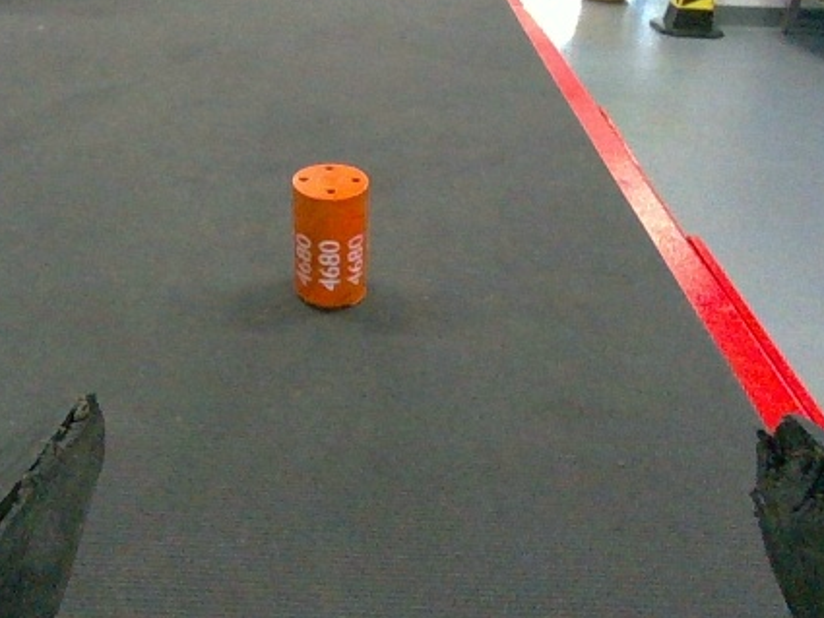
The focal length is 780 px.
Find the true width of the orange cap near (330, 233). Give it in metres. 0.043 m.
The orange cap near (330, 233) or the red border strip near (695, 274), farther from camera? The red border strip.
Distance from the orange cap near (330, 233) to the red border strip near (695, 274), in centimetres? 25.9 cm.
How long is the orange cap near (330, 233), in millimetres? 88 mm.
